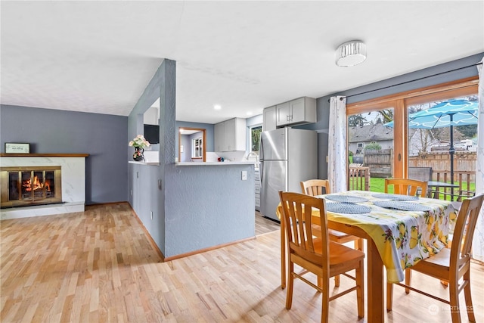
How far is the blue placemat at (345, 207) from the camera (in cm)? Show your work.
Edges: (326, 207), (370, 209)
Physical span ≈ 33.1 cm
Span in pixels = √((370 − 326)² + (209 − 207)²) = 44 px
Focal length ≈ 230 px
Distance from the camera = focal length × physical span / span in pixels = 230 × 33.1 / 44 = 173.0 cm
